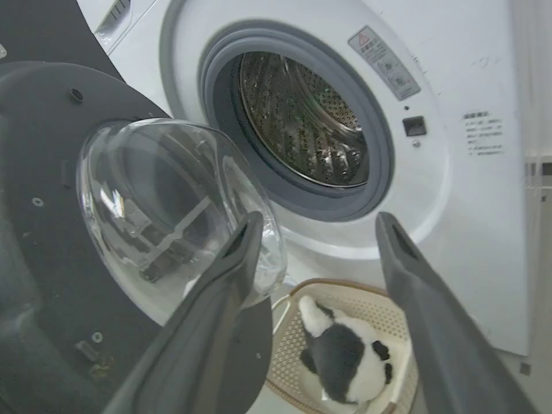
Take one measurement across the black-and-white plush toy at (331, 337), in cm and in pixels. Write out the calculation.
Physical span ~ 23.3 cm
Edge pixels: (301, 298), (376, 395)
Span in pixels = sqrt((376 - 301)**2 + (395 - 298)**2) = 123 px
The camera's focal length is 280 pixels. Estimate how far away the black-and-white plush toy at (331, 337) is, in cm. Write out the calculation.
Distance from the camera = focal length * physical span / span in pixels = 280 * 23.3 / 123 = 53.0 cm
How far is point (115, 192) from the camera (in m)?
0.249
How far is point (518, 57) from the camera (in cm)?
20.2
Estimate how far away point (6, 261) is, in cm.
16.8
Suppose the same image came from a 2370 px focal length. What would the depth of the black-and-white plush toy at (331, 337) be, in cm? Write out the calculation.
Distance from the camera = focal length * physical span / span in pixels = 2370 * 23.3 / 123 = 449.0 cm
